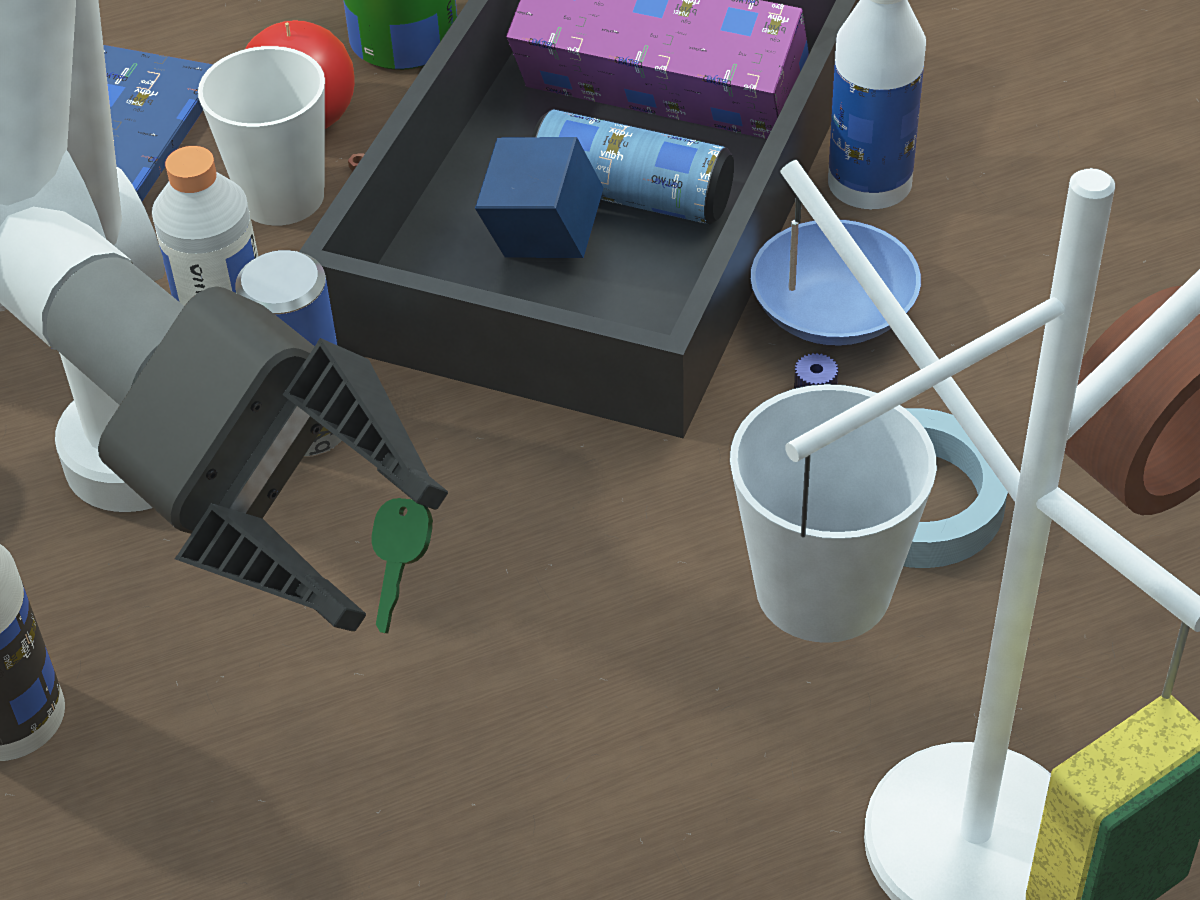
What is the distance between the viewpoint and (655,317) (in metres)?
1.439

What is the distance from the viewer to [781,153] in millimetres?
1436

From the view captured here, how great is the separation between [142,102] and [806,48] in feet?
1.577

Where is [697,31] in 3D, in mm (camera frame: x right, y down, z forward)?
(67, -289, 1513)

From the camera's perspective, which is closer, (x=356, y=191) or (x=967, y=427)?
(x=967, y=427)

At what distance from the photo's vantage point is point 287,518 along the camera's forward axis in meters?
1.337

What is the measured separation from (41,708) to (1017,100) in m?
0.815

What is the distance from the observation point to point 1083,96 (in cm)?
158.0

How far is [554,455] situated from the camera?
1.364 metres

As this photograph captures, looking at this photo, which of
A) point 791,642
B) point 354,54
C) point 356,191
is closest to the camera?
point 791,642

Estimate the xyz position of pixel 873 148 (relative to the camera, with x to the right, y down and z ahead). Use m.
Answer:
(0.183, -0.202, 1.466)

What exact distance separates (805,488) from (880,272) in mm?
643

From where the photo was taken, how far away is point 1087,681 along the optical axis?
123.8 centimetres

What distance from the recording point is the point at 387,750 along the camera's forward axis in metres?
1.221

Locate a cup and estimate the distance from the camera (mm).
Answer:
(273, 149), 1452 mm

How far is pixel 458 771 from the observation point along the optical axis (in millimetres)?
1210

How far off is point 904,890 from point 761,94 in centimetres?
59.4

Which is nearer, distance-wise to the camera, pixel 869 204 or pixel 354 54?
pixel 869 204
